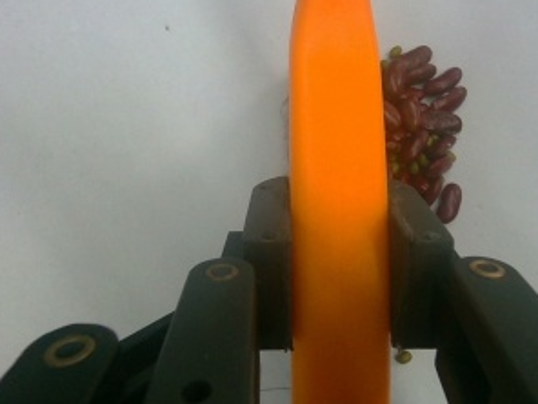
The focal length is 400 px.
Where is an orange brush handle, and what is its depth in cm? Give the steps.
Pixel: (340, 386)
Edge pixels: (292, 215), (386, 214)
Size in pixels = √((386 − 292)² + (215 − 214)²) = 94 px
Physical size ≈ 2.1 cm
Depth = focal length × physical size ÷ size in pixels = 400 × 2.1 ÷ 94 = 8.9 cm
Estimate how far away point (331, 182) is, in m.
0.08
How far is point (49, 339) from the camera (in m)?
0.06
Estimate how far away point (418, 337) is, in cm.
8.3
